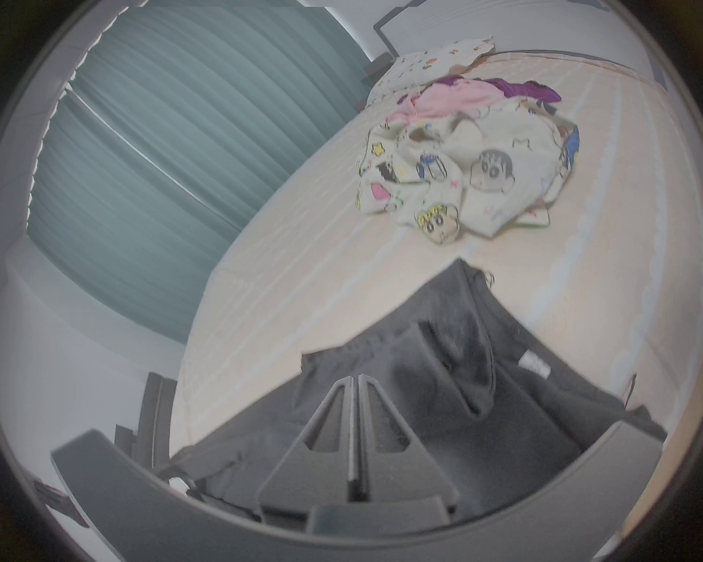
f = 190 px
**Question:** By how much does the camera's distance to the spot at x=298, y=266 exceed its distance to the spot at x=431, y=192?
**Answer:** Around 16.1 cm

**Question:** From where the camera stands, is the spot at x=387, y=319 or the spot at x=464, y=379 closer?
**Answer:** The spot at x=464, y=379

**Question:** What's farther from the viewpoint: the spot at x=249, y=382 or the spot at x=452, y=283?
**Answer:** The spot at x=249, y=382

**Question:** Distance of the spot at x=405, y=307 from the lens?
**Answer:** Around 15.2 cm

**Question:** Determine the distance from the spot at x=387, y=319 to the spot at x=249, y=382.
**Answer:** Around 24.9 cm

